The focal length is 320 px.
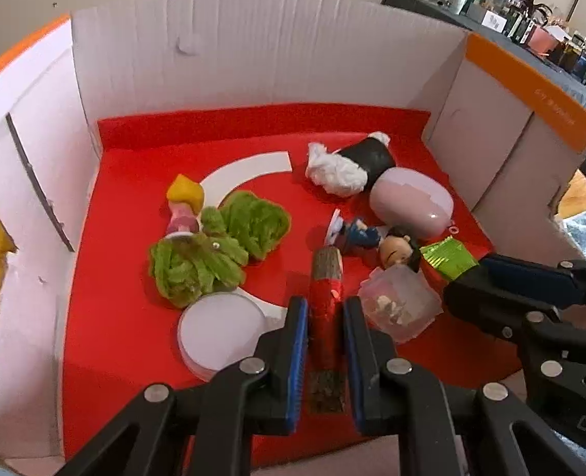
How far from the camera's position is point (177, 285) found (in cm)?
12.2

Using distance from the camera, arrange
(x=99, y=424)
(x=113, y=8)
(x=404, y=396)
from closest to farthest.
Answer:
(x=404, y=396), (x=99, y=424), (x=113, y=8)

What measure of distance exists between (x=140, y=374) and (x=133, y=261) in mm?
60

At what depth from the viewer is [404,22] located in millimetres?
167

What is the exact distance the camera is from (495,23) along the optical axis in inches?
32.10

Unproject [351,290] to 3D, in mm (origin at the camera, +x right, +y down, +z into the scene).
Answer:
(29, 27, 155)

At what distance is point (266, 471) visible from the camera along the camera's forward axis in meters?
0.09

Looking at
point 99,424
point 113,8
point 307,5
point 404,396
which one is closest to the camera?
point 404,396

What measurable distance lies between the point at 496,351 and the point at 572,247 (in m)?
0.07

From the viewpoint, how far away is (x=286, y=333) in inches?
3.78

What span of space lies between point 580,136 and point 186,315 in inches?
8.31

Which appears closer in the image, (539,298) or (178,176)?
(539,298)

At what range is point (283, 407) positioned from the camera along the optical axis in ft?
0.23

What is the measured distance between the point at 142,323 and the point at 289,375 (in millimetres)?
86

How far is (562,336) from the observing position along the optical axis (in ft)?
0.23

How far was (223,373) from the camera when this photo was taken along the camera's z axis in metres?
0.08

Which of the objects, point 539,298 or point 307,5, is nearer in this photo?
point 539,298

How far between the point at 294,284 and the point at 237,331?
4.3cm

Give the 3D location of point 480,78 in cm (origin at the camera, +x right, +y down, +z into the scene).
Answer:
(13.1, -11.3, 17.4)

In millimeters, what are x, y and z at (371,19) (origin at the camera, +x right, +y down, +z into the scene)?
(48, -142, 165)

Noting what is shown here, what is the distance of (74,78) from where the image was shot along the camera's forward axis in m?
0.14

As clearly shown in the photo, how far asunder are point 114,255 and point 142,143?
0.09m

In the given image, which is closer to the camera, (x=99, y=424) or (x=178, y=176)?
(x=99, y=424)
